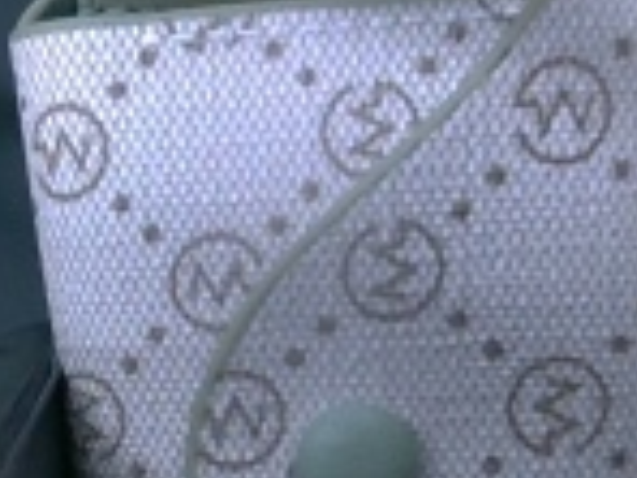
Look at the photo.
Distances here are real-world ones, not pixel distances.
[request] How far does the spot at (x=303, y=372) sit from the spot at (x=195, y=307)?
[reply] 0.011 m
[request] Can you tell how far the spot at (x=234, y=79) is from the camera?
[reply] 0.077 m
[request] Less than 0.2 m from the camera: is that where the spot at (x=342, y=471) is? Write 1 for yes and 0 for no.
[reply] 1
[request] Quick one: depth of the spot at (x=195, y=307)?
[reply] 0.079 m
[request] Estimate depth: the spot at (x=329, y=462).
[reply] 0.077 m
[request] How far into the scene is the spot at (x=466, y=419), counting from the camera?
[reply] 0.078 m
